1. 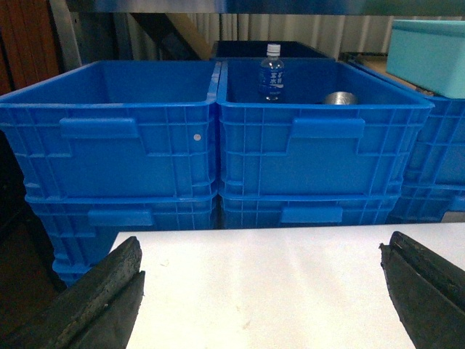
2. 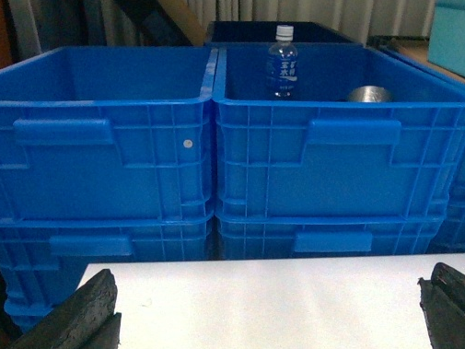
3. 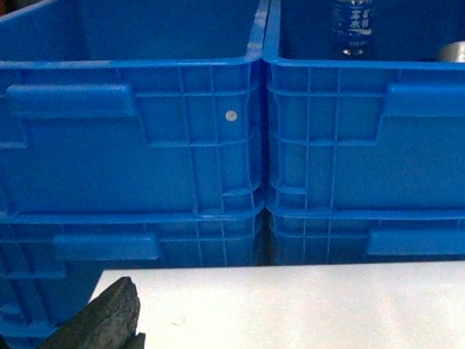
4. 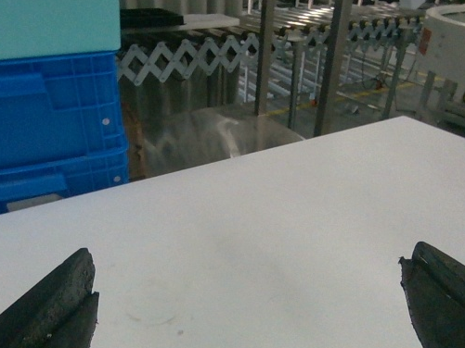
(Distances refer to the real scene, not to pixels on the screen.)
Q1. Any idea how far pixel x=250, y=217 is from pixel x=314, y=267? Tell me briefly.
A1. Straight-line distance, pixel x=250, y=217 to pixel x=314, y=267: 12.8 cm.

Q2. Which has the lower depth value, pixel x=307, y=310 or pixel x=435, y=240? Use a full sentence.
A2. Comparing how far pixel x=307, y=310 and pixel x=435, y=240 are from the camera, the nearer is pixel x=307, y=310.

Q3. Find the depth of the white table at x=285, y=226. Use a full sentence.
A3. The depth at the white table at x=285, y=226 is 54.6 cm.

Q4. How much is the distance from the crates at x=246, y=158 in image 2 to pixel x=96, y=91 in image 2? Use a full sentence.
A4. Measured in 3D, the distance from the crates at x=246, y=158 in image 2 to pixel x=96, y=91 in image 2 is 47.6 cm.

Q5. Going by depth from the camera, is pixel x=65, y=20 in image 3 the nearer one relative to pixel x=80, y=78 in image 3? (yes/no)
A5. No

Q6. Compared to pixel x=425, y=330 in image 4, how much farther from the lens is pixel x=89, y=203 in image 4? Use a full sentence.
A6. Along the optical axis, pixel x=89, y=203 in image 4 is offset behind pixel x=425, y=330 in image 4 by 47.2 cm.

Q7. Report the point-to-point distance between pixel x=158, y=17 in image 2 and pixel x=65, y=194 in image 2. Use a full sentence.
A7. A string stretched from pixel x=158, y=17 in image 2 to pixel x=65, y=194 in image 2 would measure 88.1 cm.

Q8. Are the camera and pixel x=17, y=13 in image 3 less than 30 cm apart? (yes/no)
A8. No

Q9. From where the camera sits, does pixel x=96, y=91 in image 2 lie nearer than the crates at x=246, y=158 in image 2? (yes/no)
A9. No

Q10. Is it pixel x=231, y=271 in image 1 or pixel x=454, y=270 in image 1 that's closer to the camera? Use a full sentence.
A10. Of pixel x=231, y=271 in image 1 and pixel x=454, y=270 in image 1, the camera is closer to pixel x=454, y=270 in image 1.

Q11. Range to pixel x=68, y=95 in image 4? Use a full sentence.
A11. The depth at pixel x=68, y=95 in image 4 is 54.3 cm.

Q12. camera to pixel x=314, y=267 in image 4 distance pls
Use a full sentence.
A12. The distance between the camera and pixel x=314, y=267 in image 4 comes out to 47.1 cm.

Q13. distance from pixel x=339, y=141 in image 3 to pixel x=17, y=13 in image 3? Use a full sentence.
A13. Taking depth into account, pixel x=339, y=141 in image 3 and pixel x=17, y=13 in image 3 are 44.6 cm apart.

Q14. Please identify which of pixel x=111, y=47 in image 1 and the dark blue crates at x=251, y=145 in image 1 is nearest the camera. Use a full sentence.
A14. When pixel x=111, y=47 in image 1 and the dark blue crates at x=251, y=145 in image 1 are compared by distance to the camera, the closer is the dark blue crates at x=251, y=145 in image 1.

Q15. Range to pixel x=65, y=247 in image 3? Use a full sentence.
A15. In camera coordinates, pixel x=65, y=247 in image 3 has a depth of 50.2 cm.

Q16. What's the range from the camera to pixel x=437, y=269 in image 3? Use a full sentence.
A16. As far as I can tell, pixel x=437, y=269 in image 3 is 46.4 cm from the camera.

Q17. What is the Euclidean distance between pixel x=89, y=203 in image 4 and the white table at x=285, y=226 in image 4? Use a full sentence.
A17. The distance from pixel x=89, y=203 in image 4 to the white table at x=285, y=226 in image 4 is 29.7 cm.

